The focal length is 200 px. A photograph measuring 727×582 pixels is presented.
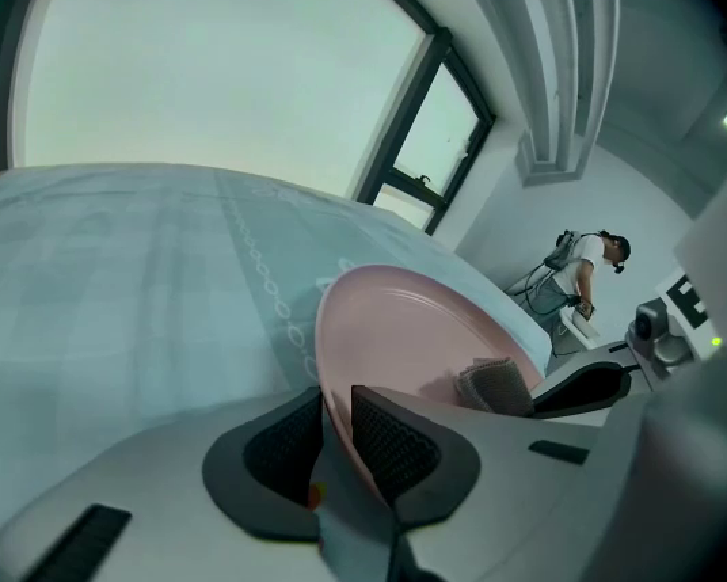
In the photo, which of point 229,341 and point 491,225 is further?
point 491,225

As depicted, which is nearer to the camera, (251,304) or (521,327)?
(251,304)

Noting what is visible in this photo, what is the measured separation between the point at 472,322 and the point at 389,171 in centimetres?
112.4

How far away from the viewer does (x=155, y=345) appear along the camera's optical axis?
80mm

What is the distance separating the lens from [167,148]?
0.442m

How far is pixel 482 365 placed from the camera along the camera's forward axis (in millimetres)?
139

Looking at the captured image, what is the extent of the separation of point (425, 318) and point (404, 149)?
49.84 inches

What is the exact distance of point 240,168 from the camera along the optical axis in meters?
0.683

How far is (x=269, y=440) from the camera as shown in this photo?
0.192 feet

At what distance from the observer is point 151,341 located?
0.080 metres

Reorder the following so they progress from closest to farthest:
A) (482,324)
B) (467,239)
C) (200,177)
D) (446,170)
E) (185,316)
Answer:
(185,316)
(482,324)
(200,177)
(446,170)
(467,239)

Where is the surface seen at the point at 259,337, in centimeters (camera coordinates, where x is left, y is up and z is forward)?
(6.9, -3.2, 12.6)

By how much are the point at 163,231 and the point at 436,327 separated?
0.304 metres

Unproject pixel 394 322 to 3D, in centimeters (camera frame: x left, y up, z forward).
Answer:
(-2.8, -2.9, 18.8)

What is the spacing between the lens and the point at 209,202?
23.7 cm

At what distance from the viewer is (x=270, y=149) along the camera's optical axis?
70.8cm

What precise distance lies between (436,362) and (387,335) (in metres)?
0.051

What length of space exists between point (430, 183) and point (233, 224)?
159.0 cm

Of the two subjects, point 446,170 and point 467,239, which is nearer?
point 446,170

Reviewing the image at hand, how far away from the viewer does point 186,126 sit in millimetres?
440

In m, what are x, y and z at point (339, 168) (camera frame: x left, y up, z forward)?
(0.114, 0.648, 0.979)

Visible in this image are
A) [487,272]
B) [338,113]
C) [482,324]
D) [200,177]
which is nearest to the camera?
[482,324]

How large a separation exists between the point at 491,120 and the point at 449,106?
56.2cm
